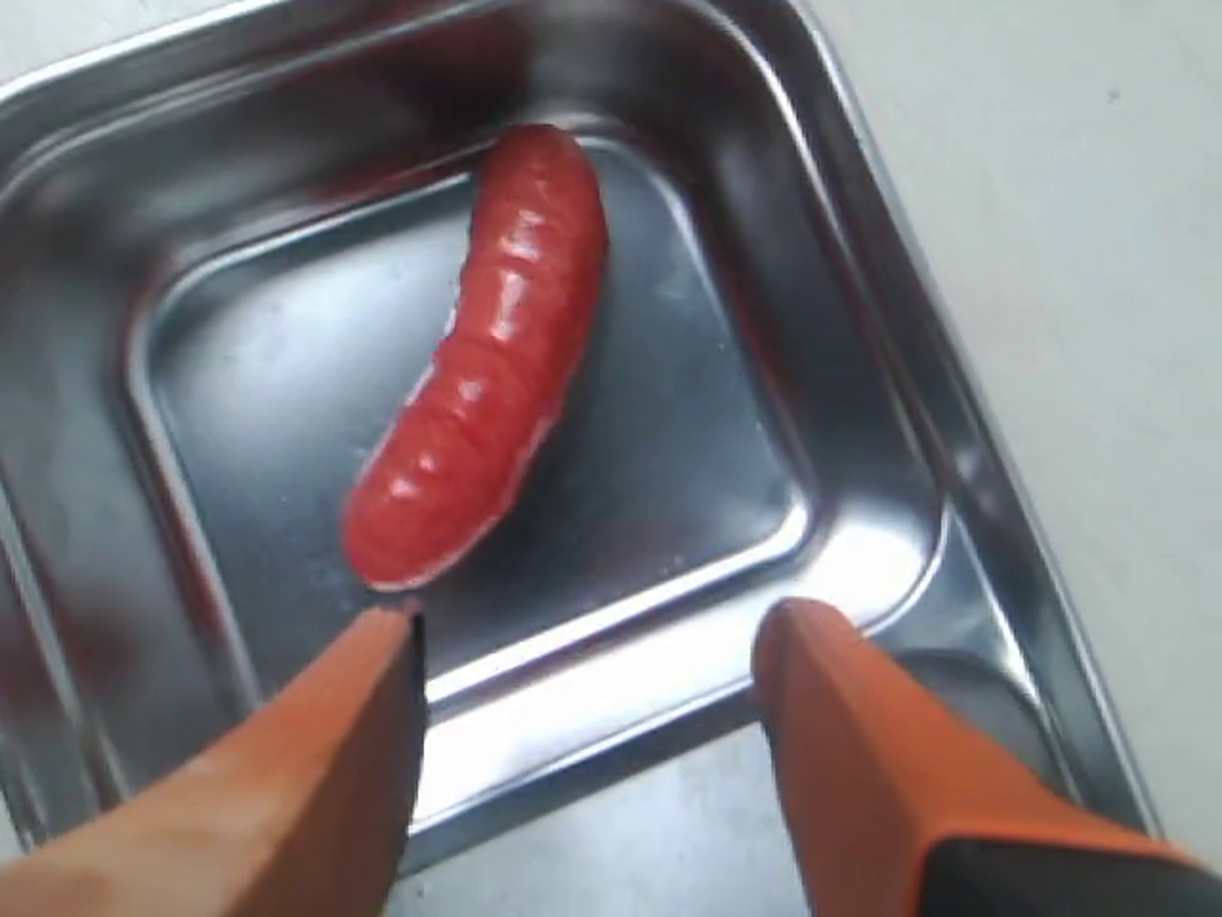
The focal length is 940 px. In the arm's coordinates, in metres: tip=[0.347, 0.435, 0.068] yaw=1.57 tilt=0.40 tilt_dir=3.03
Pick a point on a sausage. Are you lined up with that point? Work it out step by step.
Sausage: pixel (487, 365)
Going straight down, the gripper lands at: (582, 586)
Gap right in the image ~ -0.019 m
Gap up in the image ~ 0.043 m
Image right, in the arm's axes = (cos(yaw), sin(yaw)) = (cos(1.57), sin(1.57)) = (0.001, 1.000)
Image up, in the arm's axes = (-sin(yaw), cos(yaw)) = (-1.000, 0.001)
Move = gap right * image right + gap up * image up = -0.019 * (0.001, 1.000) + 0.043 * (-1.000, 0.001) = (-0.043, -0.019) m
New position = tip + move = (0.347, 0.435) + (-0.043, -0.019) = (0.304, 0.416) m
Length of the move = sqrt((-0.043)**2 + (-0.019)**2) = 0.047 m
Lined up (within 0.02 m)? 0.047 >= 0.02, so no
